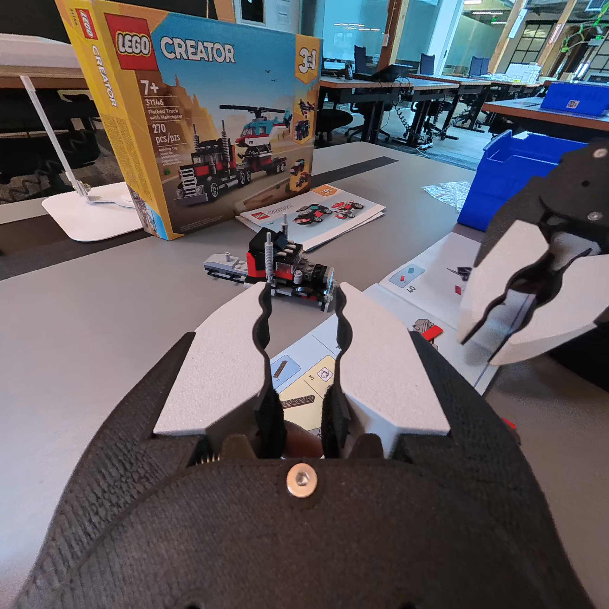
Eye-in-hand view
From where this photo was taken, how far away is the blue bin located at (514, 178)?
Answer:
~32.2 centimeters
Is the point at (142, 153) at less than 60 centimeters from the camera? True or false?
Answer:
true
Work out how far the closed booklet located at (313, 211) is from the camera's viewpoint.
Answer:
~39.4 centimeters
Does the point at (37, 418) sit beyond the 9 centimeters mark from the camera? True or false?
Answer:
true
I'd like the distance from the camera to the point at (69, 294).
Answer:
~23.5 centimeters
